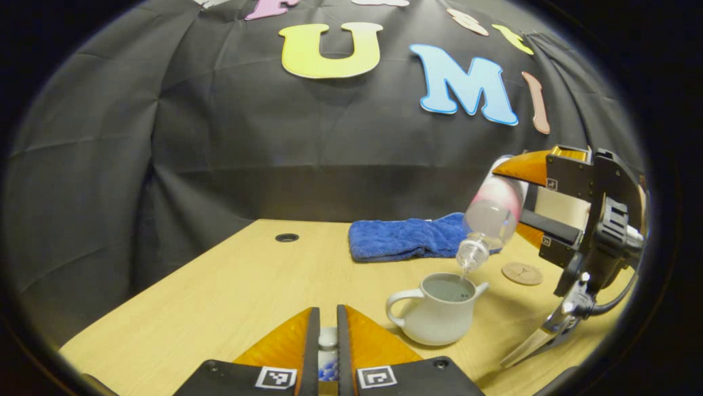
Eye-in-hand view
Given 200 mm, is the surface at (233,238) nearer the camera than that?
no
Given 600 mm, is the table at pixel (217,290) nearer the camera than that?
yes
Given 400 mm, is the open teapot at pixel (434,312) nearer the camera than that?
yes
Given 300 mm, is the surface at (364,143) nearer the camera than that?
no
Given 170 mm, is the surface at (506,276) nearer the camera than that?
no
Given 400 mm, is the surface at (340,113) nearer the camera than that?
no
